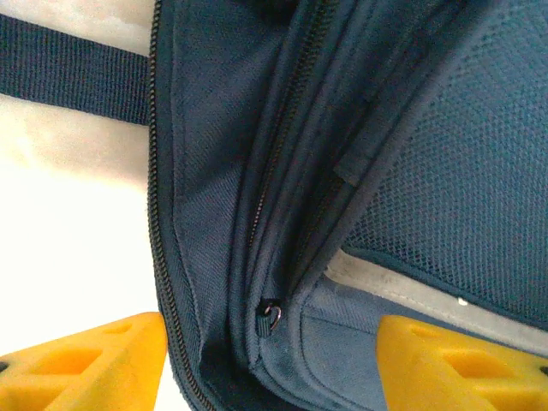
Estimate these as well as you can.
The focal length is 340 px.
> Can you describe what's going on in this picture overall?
A dark blue fabric item that looks like a bag, with long zippers and a mesh panel, lies on a pale surface. A dark strap extends off to the left. Two yellow-orange gripper fingers reach in from the bottom corners.
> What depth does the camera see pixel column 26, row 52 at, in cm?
About 11.1 cm.
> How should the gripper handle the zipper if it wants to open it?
It should hold the fabric steady and pull the slider gently along the line of the teeth so it doesn't snag.
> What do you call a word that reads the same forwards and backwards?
It's called a palindrome, like "level".
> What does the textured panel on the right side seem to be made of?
It seems to be made of woven mesh fabric.
